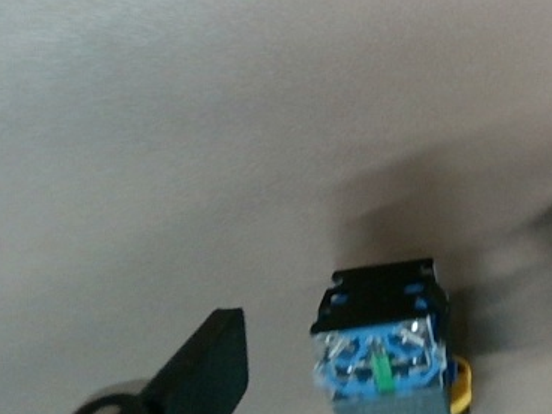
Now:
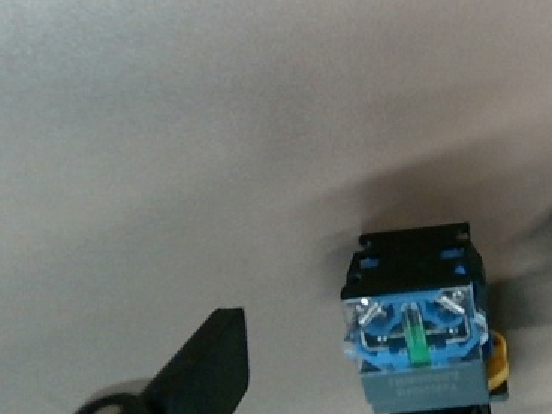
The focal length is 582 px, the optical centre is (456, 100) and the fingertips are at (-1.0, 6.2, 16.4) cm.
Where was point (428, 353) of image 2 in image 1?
[393, 382]
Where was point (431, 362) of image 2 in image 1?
[396, 390]
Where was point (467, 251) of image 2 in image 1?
[428, 286]
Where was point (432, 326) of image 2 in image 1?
[395, 357]
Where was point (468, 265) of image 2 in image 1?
[428, 299]
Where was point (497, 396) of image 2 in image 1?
out of view
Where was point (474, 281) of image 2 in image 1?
[432, 314]
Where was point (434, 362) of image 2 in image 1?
[399, 390]
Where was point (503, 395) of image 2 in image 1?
out of view
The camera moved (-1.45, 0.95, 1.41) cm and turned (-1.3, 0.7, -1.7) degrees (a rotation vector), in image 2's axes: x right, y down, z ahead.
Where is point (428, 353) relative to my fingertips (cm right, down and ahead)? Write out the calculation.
Match in image 1: (393, 382)
Lens distortion: small
With the camera's turn undone = (393, 382) rotated by (1.3, -0.7, 1.7) degrees = (378, 364)
Shift in x = 378 - 428 = -50 px
Pixels from centre = 378 - 456 = -78 px
Depth = (focal length * move right - pixels from centre * move ahead) / shift = (582 * (-1.45) - (-78) * 1.41) / (-50) = (-843.9 - (-109.98)) / (-50) = -733.92 / (-50) = 14.7 cm
Right of the camera = (x - centre x) * depth / focal length = (428 - 456) * 14.7 / 582 = -0.7 cm
Down from the camera = (y - centre y) * depth / focal length = (353 - 100) * 14.7 / 582 = 6.4 cm
From the fingertips = (right, down, depth) - fingertips = (-0.7, 6.4, 14.7) - (-1.0, 6.2, 16.4) = (0.3, 0.2, -1.7) cm
Between the fingers? yes
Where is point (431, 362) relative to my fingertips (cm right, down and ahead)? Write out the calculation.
Match in image 1: (396, 390)
Lens distortion: small
With the camera's turn undone = (396, 390) rotated by (1.3, -0.7, 1.7) degrees = (381, 372)
Shift in x = 381 - 431 = -50 px
Pixels from centre = 381 - 456 = -75 px
Depth = (focal length * move right - pixels from centre * move ahead) / shift = (582 * (-1.45) - (-75) * 1.41) / (-50) = (-843.9 - (-105.75)) / (-50) = -738.15 / (-50) = 14.8 cm
Right of the camera = (x - centre x) * depth / focal length = (431 - 456) * 14.8 / 582 = -0.6 cm
Down from the camera = (y - centre y) * depth / focal length = (362 - 100) * 14.8 / 582 = 6.7 cm
From the fingertips = (right, down, depth) - fingertips = (-0.6, 6.7, 14.8) - (-1.0, 6.2, 16.4) = (0.4, 0.5, -1.6) cm
Between the fingers? yes
